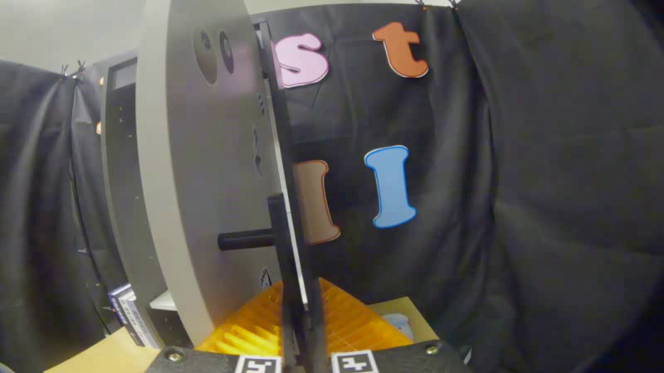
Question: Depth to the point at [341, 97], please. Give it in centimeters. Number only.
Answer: 81.1

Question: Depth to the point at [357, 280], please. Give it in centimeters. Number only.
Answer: 87.8

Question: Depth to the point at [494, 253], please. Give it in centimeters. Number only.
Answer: 89.0

